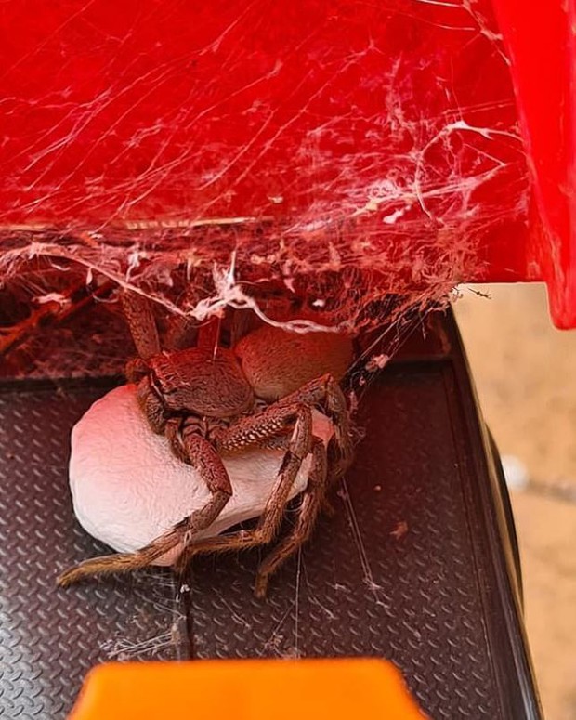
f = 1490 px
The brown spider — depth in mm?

Approx. 263 mm.

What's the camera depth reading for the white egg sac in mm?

Approx. 258 mm.

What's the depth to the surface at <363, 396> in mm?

Approx. 279 mm.

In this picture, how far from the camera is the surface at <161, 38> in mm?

Approx. 223 mm.

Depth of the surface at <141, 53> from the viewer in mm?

Approx. 224 mm.

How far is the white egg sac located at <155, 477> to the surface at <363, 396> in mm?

Approx. 44 mm.

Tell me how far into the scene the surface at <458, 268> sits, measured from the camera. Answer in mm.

Approx. 240 mm.

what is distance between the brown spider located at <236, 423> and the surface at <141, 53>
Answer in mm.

Approx. 70 mm.

